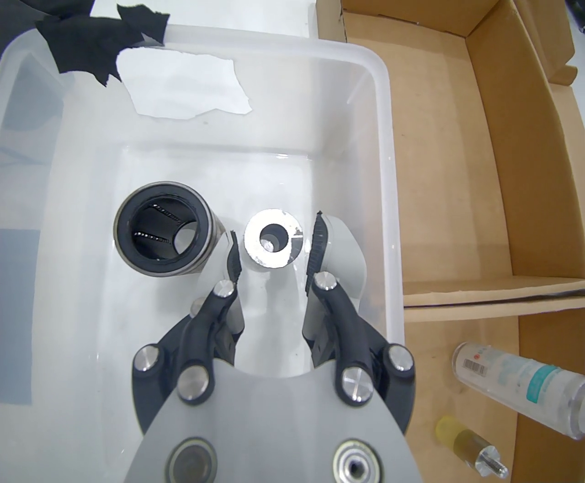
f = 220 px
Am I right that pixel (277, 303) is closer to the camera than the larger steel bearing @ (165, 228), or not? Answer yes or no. No.
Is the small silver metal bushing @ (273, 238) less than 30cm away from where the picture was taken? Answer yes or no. Yes.
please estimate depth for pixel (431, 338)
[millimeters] Its depth is about 193mm.
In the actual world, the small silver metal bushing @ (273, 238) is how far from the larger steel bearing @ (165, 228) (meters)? 0.078m or so.
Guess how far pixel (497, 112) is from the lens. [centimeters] Pixel (497, 112) sits about 22.8cm away.
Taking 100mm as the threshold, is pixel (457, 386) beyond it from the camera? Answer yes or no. Yes.
